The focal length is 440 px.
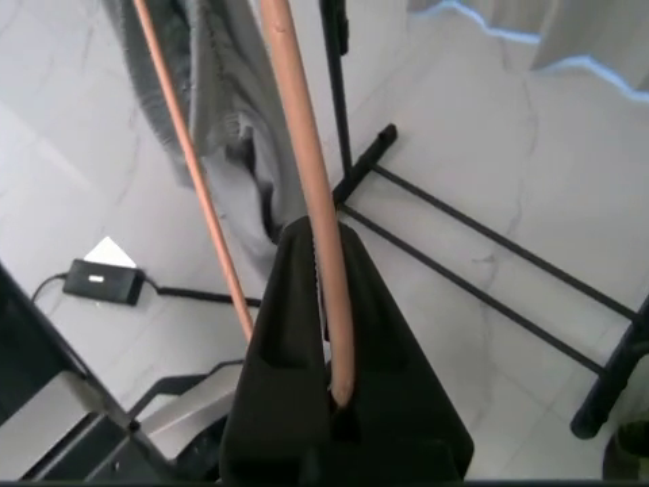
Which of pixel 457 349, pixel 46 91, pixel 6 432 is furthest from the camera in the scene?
pixel 46 91

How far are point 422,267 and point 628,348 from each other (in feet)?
1.42

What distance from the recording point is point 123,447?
0.37 m

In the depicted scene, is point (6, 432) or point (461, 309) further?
point (461, 309)

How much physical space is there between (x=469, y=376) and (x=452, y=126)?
2.156ft

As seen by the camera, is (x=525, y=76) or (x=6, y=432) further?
(x=525, y=76)

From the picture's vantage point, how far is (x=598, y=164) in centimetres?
114.3

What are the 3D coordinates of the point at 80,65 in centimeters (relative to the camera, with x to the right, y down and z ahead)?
(-87.3, -63.8, 147.1)

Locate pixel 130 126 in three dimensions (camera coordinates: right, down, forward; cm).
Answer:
(-63.0, -38.0, 135.6)

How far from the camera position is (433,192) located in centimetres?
116.5

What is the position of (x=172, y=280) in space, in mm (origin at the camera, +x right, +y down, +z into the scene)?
(-408, 99, 1133)

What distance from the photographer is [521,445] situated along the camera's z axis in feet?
3.06

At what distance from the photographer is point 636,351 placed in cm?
91.2

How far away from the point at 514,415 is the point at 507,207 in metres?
0.48

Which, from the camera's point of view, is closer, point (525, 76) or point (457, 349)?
point (457, 349)

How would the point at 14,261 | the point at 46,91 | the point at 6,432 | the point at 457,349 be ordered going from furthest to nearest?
the point at 46,91 → the point at 14,261 → the point at 457,349 → the point at 6,432

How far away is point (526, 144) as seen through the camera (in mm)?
1186

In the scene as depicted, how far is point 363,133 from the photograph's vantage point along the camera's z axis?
125.4cm

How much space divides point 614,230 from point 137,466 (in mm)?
1116

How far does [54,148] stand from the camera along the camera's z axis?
1.34 metres

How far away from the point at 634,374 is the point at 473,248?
40.3 cm

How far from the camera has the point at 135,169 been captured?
1286mm

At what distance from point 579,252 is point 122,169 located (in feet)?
4.11
